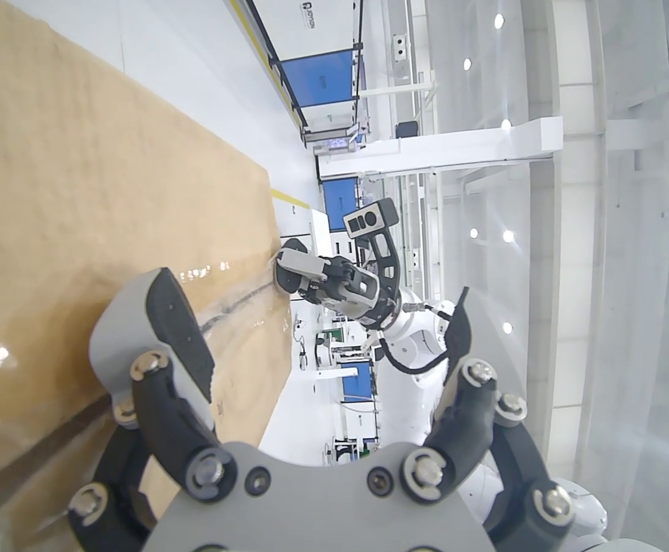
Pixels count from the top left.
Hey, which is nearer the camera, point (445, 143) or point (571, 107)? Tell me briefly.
Should be point (571, 107).
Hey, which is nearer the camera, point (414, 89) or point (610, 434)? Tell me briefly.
Should be point (610, 434).
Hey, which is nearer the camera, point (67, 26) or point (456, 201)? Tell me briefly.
Should be point (67, 26).
